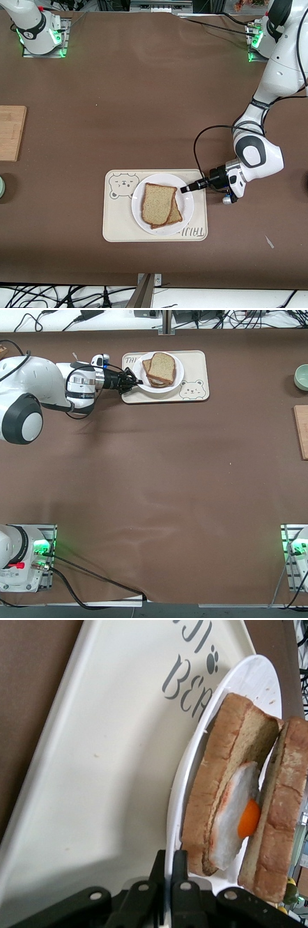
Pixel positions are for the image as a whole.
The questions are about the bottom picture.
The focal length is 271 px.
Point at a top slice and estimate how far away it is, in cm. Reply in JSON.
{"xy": [284, 802], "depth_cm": 17.8}
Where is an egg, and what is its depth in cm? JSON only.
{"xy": [242, 816], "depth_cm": 20.8}
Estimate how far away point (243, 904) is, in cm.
10.2
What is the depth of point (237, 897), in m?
0.11
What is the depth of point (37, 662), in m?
0.09
